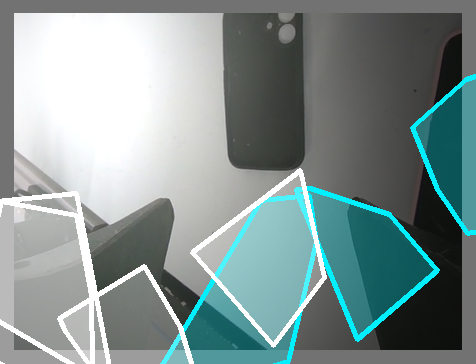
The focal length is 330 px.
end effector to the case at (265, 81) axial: 0.163 metres
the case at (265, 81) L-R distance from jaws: right: 0.005 metres
